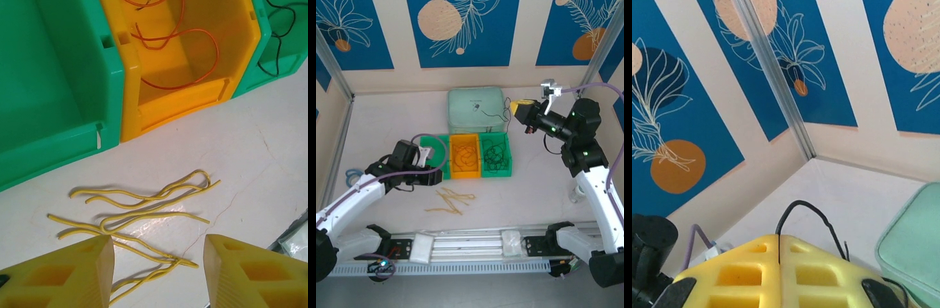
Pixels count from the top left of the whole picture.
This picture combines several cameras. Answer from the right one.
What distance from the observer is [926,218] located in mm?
476

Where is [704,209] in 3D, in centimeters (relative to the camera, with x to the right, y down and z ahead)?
(-26.1, 17.8, 85.2)

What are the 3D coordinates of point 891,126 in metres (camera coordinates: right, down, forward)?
(0.264, -0.070, 0.683)

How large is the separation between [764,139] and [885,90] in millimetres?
445

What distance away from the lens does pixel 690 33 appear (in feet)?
2.454

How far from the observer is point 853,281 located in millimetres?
63

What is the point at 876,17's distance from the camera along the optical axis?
0.547 m

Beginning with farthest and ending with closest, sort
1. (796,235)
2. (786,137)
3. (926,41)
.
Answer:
(786,137) → (796,235) → (926,41)

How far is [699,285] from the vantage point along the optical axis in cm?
6.0

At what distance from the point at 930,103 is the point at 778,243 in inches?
23.18

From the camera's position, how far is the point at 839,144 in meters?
0.894

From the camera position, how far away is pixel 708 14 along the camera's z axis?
76.6 centimetres

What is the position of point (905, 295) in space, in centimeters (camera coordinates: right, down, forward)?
(18.4, 21.8, 42.1)

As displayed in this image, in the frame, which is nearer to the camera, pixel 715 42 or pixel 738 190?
pixel 715 42

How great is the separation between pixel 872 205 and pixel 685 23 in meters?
0.702

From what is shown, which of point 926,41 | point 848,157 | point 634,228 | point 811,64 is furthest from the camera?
point 848,157

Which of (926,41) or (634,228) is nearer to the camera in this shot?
(634,228)

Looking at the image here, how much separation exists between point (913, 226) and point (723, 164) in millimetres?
584

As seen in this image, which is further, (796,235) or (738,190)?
(738,190)

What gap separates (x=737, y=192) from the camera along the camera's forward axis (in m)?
0.913

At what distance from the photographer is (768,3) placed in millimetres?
757

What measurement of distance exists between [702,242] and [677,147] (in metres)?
0.319

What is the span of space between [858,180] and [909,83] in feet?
1.023
